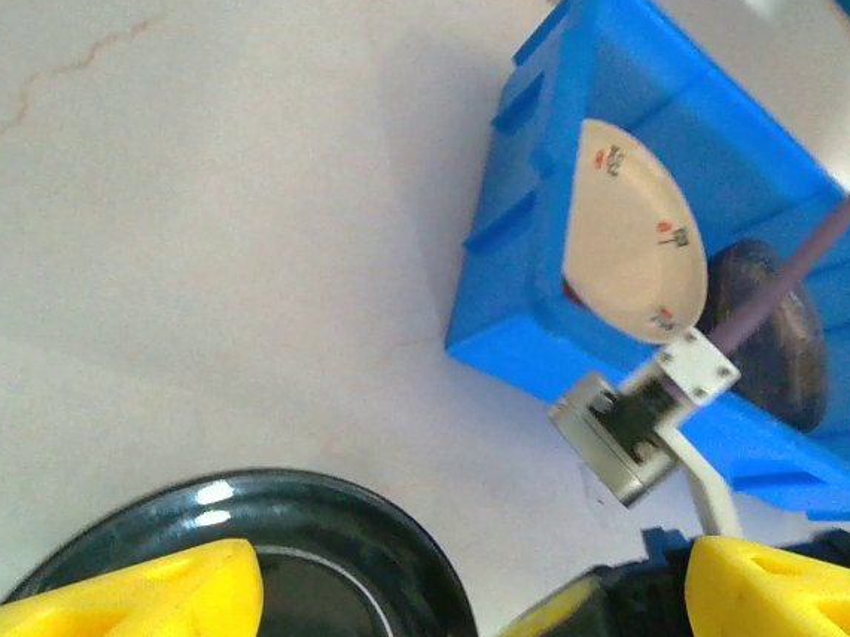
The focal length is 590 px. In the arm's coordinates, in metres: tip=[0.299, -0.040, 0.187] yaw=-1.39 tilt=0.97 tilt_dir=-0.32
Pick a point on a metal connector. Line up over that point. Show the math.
Metal connector: at (627, 433)
Where the gripper would land: (217, 570)
Gap right in the picture ≈ 0.082 m
Gap up in the picture ≈ 0.039 m
Picture right, in the arm's axes = (cos(yaw), sin(yaw)) = (cos(-1.39), sin(-1.39)) = (0.180, -0.984)
Picture up, in the arm's axes = (-sin(yaw), cos(yaw)) = (0.984, 0.180)
Move = gap right · picture right + gap up · picture up = 0.082 · (0.180, -0.984) + 0.039 · (0.984, 0.180) = (0.053, -0.074) m
Goal = tip + move = (0.299, -0.040) + (0.053, -0.074) = (0.352, -0.114) m
Length of the move = √(0.053² + (-0.074)²) = 0.091 m
Lined up before moving (within 0.02 m)? 0.091 ≥ 0.02, so no
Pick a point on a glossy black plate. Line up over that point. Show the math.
Glossy black plate: at (337, 567)
Where the gripper would land: (217, 570)
Gap right in the picture ≈ 0.028 m
Gap up in the picture ≈ 0.001 m
Picture right, in the arm's axes = (cos(yaw), sin(yaw)) = (cos(-1.39), sin(-1.39)) = (0.180, -0.984)
Picture up, in the arm's axes = (-sin(yaw), cos(yaw)) = (0.984, 0.180)
Move = gap right · picture right + gap up · picture up = 0.028 · (0.180, -0.984) + 0.001 · (0.984, 0.180) = (0.006, -0.027) m
Goal = tip + move = (0.299, -0.040) + (0.006, -0.027) = (0.305, -0.067) m
Length of the move = √(0.006² + (-0.027)²) = 0.028 m
Lined up before moving (within 0.02 m)? 0.028 ≥ 0.02, so no
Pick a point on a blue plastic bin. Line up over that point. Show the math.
Blue plastic bin: at (523, 292)
Where the gripper would land: (217, 570)
Gap right in the picture ≈ 0.084 m
Gap up in the picture ≈ 0.106 m
Picture right, in the arm's axes = (cos(yaw), sin(yaw)) = (cos(-1.39), sin(-1.39)) = (0.180, -0.984)
Picture up, in the arm's axes = (-sin(yaw), cos(yaw)) = (0.984, 0.180)
Move = gap right · picture right + gap up · picture up = 0.084 · (0.180, -0.984) + 0.106 · (0.984, 0.180) = (0.119, -0.064) m
Goal = tip + move = (0.299, -0.040) + (0.119, -0.064) = (0.418, -0.104) m
Length of the move = √(0.119² + (-0.064)²) = 0.135 m
Lined up before moving (within 0.02 m)? 0.135 ≥ 0.02, so no
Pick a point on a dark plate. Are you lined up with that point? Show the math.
Dark plate: at (768, 337)
Where the gripper would land: (217, 570)
Gap right in the picture ≈ 0.392 m
Gap up in the picture ≈ 0.173 m
Picture right, in the arm's axes = (cos(yaw), sin(yaw)) = (cos(-1.39), sin(-1.39)) = (0.180, -0.984)
Picture up, in the arm's axes = (-sin(yaw), cos(yaw)) = (0.984, 0.180)
Move = gap right · picture right + gap up · picture up = 0.392 · (0.180, -0.984) + 0.173 · (0.984, 0.180) = (0.241, -0.355) m
Goal = tip + move = (0.299, -0.040) + (0.241, -0.355) = (0.540, -0.395) m
Length of the move = √(0.241² + (-0.355)²) = 0.429 m
Lined up (within 0.02 m)? 0.429 ≥ 0.02, so no
